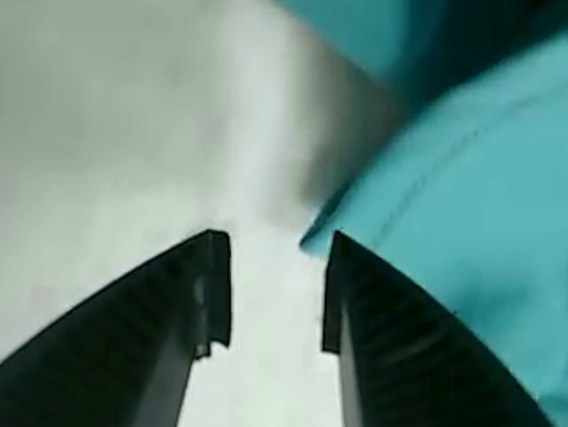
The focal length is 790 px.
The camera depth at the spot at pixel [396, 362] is 10 cm.
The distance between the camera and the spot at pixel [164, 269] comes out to 12 cm.
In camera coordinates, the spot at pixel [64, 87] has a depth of 14 cm.
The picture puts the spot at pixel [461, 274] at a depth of 15 cm.
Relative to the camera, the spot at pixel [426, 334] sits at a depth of 11 cm.
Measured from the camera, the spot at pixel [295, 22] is 13 cm away.
